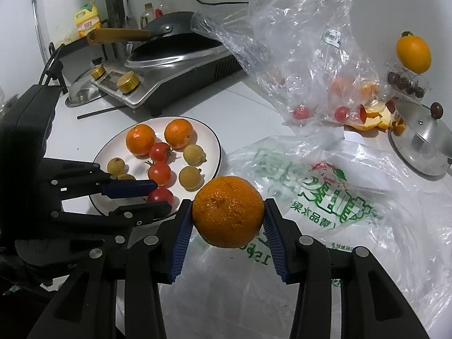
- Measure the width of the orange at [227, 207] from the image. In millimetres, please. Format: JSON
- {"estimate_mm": 40}
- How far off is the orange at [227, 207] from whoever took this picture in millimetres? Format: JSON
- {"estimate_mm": 99}
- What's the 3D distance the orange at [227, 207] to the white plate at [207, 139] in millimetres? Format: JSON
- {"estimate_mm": 160}
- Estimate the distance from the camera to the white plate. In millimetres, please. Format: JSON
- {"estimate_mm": 250}
